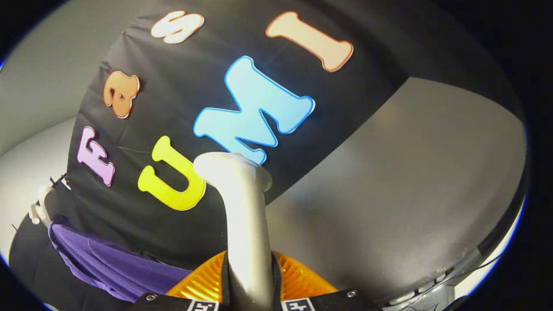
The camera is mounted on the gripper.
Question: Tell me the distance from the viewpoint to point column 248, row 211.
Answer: 12.3 centimeters

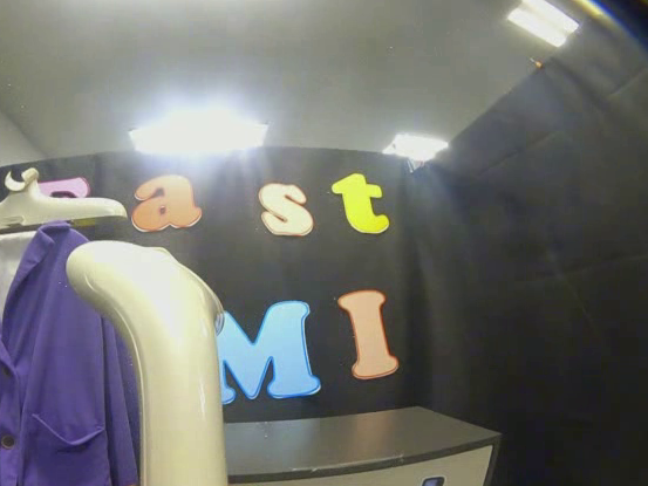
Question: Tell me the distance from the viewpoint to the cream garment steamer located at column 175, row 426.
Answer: 9.6 centimeters

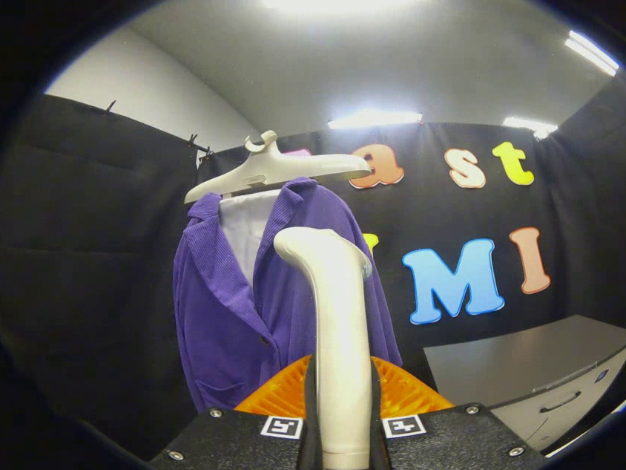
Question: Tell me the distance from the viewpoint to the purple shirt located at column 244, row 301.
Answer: 32.4 centimeters

